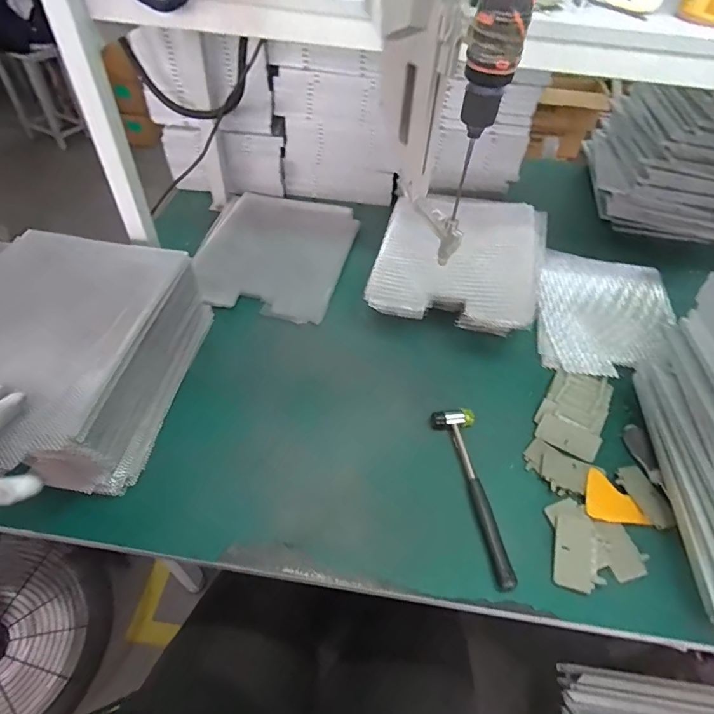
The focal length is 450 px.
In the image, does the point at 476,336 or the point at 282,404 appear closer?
the point at 282,404

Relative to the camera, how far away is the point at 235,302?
815 millimetres

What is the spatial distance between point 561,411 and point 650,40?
0.462 meters

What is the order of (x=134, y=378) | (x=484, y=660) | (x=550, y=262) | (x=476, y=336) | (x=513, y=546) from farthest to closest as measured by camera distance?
(x=484, y=660)
(x=550, y=262)
(x=476, y=336)
(x=513, y=546)
(x=134, y=378)

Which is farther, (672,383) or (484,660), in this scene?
(484,660)

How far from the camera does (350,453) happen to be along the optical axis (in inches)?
28.04

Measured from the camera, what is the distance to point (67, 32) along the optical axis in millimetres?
511

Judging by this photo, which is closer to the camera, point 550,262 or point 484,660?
point 550,262

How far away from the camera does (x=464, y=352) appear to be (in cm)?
77.9

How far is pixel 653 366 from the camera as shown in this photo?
0.635 m

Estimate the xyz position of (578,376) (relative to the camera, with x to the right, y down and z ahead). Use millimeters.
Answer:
(352, 31, 709)

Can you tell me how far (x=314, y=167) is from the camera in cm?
100.6

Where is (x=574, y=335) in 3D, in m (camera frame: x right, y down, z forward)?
(0.383, -0.039, 0.784)

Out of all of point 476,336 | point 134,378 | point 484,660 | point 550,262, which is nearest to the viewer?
point 134,378

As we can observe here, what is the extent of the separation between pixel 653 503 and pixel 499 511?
0.680 feet

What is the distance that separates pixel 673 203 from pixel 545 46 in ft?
2.207

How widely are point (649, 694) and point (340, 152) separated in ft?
3.519

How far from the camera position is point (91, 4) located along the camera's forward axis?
49.3 centimetres

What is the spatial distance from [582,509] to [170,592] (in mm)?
1046

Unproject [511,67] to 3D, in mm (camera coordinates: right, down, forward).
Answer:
(105, -196, 302)

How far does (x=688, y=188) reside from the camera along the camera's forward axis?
3.084ft

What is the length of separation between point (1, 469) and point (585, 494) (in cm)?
66.8

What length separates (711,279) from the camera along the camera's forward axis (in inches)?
22.05
